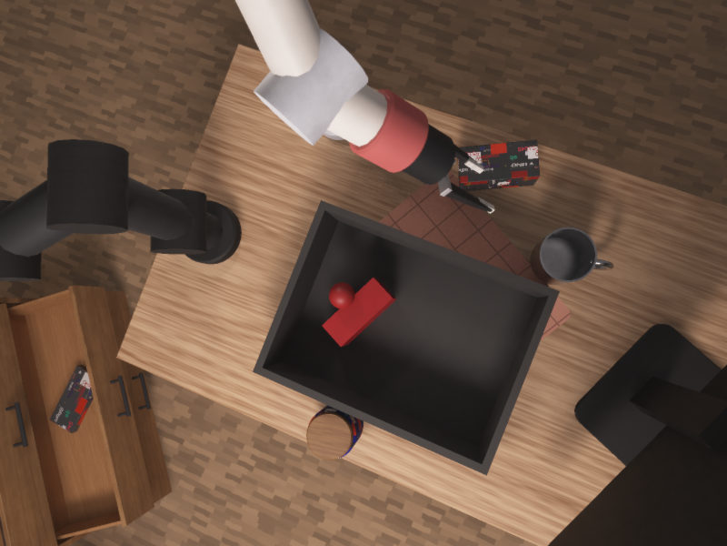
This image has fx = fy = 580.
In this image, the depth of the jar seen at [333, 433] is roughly 93 cm.
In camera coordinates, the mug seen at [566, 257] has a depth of 99 cm.
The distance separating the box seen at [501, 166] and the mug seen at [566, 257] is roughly 20 cm.
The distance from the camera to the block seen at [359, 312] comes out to 97 cm.
